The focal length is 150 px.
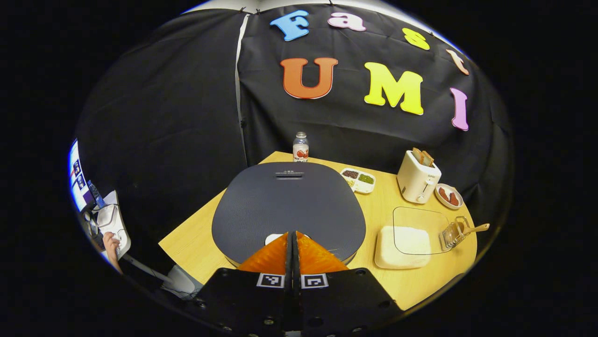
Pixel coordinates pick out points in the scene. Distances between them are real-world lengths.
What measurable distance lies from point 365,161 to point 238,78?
94.1cm

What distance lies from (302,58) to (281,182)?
30.04 inches

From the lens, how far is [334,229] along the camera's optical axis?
0.576 feet

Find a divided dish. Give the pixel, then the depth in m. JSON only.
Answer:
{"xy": [359, 179], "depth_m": 0.593}

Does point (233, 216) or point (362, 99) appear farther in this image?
point (362, 99)

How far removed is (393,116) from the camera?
0.591 meters

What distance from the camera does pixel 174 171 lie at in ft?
2.043

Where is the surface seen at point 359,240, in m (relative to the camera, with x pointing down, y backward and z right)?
(0.100, -0.160, 0.077)

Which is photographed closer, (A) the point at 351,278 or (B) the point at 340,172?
(A) the point at 351,278

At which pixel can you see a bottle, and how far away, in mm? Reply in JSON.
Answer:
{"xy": [300, 147], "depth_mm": 574}

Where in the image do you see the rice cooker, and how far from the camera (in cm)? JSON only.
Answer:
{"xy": [289, 201], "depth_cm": 21.5}

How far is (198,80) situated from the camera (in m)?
0.509

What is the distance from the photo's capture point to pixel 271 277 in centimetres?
6.2

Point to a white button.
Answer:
(272, 239)

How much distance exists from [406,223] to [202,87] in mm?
1119

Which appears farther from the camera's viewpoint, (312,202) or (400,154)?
(400,154)

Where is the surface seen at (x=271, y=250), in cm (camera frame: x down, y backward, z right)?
(7.4, -10.5, -2.3)

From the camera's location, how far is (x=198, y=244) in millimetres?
280

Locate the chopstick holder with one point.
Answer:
(452,234)

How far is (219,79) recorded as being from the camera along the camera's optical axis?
23.67 inches

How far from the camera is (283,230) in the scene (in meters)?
0.174

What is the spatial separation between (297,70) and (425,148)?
83.6 cm
